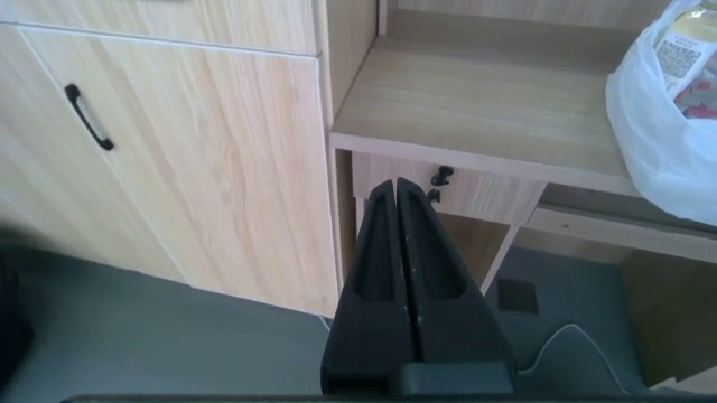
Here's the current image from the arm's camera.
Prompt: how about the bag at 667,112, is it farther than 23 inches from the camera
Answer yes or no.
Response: No.

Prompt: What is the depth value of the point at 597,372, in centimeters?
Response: 102.9 centimeters.

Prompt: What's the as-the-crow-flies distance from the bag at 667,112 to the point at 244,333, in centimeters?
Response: 100.4 centimeters.

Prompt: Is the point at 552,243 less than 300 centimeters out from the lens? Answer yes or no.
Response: Yes.

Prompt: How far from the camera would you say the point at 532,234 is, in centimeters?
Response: 123.0 centimeters.

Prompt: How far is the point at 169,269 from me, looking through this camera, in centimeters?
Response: 97.5 centimeters.

